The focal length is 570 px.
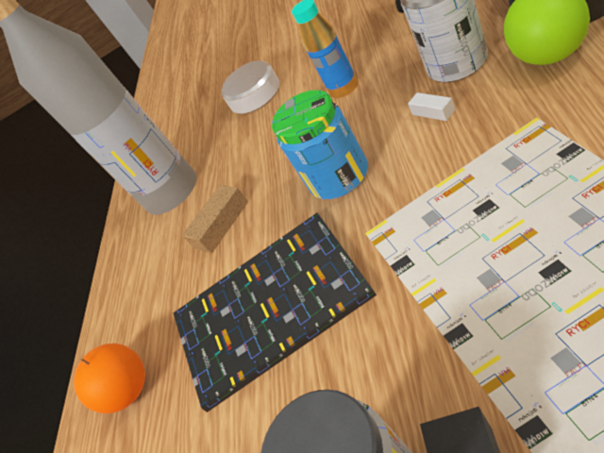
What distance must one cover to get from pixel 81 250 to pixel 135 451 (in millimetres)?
1768

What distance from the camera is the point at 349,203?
2.051 feet

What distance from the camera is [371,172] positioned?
2.102 feet

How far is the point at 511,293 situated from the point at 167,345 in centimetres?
35.8

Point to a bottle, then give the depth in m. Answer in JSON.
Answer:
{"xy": [95, 109], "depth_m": 0.661}

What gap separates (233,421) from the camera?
1.695 ft

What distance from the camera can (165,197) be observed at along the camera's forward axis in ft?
2.493

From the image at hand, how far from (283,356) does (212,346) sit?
0.082 meters

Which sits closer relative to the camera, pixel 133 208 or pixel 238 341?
pixel 238 341

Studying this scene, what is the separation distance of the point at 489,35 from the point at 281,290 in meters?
0.409

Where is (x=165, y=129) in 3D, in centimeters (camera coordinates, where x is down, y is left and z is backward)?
(-15.8, 22.2, -92.8)

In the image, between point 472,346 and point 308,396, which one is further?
point 472,346

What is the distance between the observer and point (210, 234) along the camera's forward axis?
0.671 m

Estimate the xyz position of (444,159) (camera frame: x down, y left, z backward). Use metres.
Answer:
(-0.070, -0.151, -0.601)

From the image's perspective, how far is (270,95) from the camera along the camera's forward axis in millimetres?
828

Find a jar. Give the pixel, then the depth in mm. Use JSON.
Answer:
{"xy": [320, 144], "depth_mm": 578}

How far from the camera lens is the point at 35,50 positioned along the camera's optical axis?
2.011 feet

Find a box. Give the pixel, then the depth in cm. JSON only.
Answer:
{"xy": [215, 218], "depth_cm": 67.2}

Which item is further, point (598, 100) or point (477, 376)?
point (598, 100)

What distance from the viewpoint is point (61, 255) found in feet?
7.273
